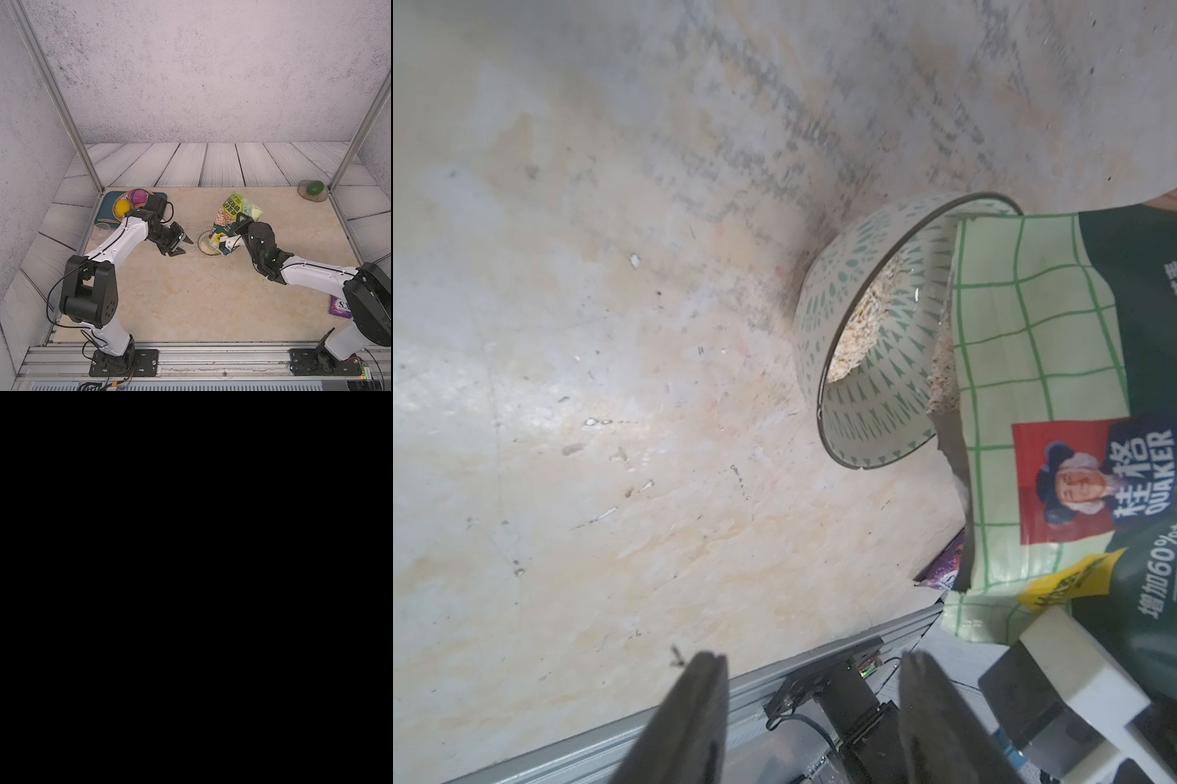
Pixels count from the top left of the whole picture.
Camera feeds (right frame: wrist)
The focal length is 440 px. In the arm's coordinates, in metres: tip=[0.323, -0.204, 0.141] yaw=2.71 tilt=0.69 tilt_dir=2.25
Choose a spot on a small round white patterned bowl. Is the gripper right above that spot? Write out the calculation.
Small round white patterned bowl: at (823, 298)
Spot straight below the gripper: (605, 363)
Gap right in the image ~ 0.068 m
Gap up in the image ~ 0.024 m
Image right, in the arm's axes = (cos(yaw), sin(yaw)) = (cos(2.71), sin(2.71)) = (-0.908, 0.418)
Image up, in the arm's axes = (-sin(yaw), cos(yaw)) = (-0.418, -0.908)
Move = gap right * image right + gap up * image up = 0.068 * (-0.908, 0.418) + 0.024 * (-0.418, -0.908) = (-0.072, 0.007) m
Goal = tip + move = (0.323, -0.204) + (-0.072, 0.007) = (0.251, -0.197) m
Length of the move = sqrt((-0.072)**2 + 0.007**2) = 0.072 m
Lined up (within 0.02 m)? 0.072 >= 0.02, so no
